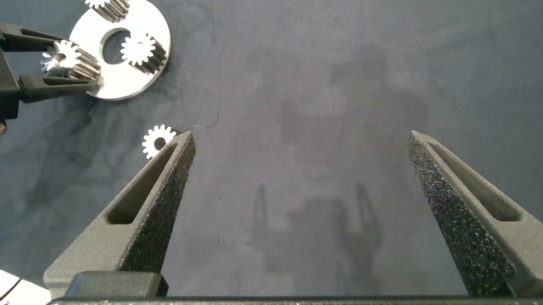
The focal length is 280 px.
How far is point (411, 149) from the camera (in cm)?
12.3
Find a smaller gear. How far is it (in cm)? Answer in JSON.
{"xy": [161, 135], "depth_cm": 29.9}
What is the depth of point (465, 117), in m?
0.281
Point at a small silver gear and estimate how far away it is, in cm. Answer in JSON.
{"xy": [69, 63], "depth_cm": 30.8}
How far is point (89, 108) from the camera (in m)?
0.348
